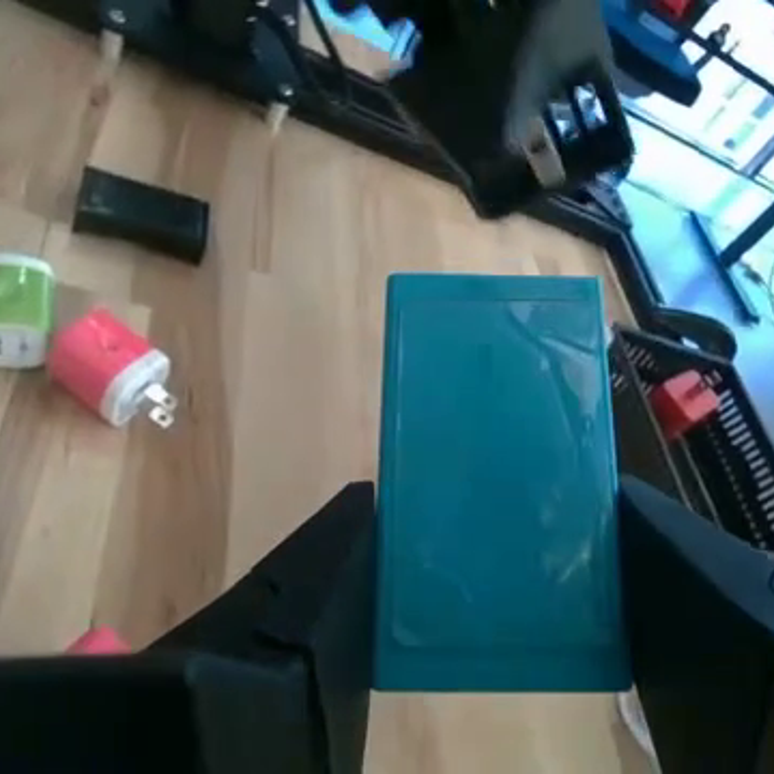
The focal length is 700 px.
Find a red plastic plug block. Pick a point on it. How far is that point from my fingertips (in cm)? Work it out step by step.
Where the fingertips would meet: pixel (504, 505), depth ≈ 10.9 cm
Red plastic plug block: pixel (684, 400), depth ≈ 41.0 cm
Forward = object depth - fingertip depth = 41.0 - 10.9 = 30.1 cm
Right of the fingertips ≈ 13.5 cm
Down from the fingertips ≈ -1.0 cm
Straight-line distance = √(forward² + right² + down²) = √(30.1² + 13.5² + (-1.0)²) = 33.0 cm
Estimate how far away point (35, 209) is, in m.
0.324
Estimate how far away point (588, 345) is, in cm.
9.9
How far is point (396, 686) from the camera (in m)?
0.084
